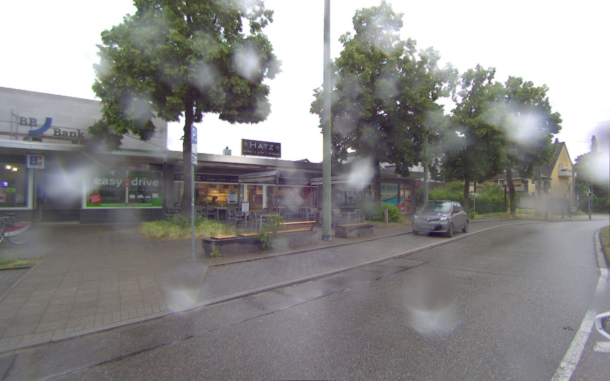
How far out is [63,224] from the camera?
1479 centimetres

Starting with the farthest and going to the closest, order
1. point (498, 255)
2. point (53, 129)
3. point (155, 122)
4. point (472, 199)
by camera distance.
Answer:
1. point (472, 199)
2. point (155, 122)
3. point (53, 129)
4. point (498, 255)

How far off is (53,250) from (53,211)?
441 inches

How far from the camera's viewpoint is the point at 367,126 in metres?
17.8

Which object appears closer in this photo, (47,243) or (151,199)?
(47,243)

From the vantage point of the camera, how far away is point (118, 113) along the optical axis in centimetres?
1121

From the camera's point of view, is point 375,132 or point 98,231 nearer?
point 98,231

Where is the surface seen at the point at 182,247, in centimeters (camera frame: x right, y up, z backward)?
(-365, -153, -913)

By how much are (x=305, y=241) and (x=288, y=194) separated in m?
18.2

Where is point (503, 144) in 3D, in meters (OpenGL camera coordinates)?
(16.13, 3.80, -25.73)

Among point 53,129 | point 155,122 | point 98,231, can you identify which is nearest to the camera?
point 98,231

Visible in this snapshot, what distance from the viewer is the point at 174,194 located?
20.2 m

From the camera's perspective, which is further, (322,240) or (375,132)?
(375,132)

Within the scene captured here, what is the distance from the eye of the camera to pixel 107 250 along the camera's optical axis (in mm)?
8556

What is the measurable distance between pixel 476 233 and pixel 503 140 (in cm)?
1594

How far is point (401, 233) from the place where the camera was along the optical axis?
1344 cm

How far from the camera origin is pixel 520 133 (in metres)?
23.0

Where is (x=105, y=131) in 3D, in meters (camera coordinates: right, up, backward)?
(-8.36, 2.43, -12.98)

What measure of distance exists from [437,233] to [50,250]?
13742 millimetres

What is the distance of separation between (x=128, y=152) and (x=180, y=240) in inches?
336

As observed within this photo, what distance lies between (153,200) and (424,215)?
14906mm

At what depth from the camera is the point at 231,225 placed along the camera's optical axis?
48.7ft

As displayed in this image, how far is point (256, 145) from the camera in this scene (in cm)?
2047
